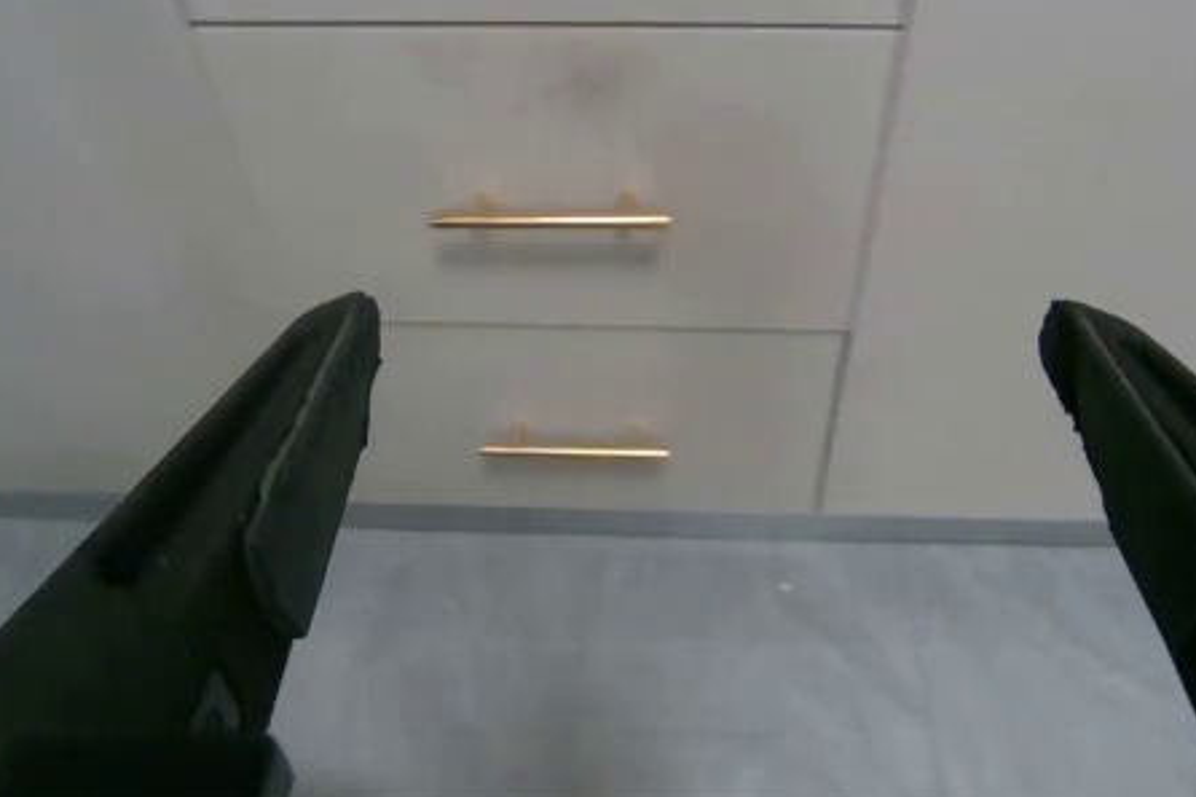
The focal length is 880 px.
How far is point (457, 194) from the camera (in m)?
0.572
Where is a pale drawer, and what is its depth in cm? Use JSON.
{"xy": [398, 119], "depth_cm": 53.4}
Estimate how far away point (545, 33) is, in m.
0.494
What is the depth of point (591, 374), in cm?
68.1
